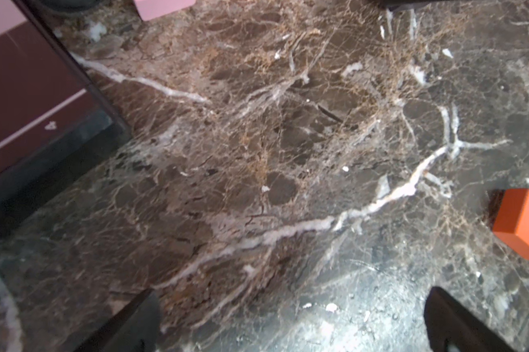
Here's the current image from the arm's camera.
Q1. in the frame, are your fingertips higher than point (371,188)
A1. No.

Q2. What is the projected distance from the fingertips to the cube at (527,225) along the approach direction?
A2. 57 millimeters.

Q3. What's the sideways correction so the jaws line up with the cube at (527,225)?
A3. Right by 135 millimeters.

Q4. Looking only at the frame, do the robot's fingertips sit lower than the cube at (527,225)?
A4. Yes.

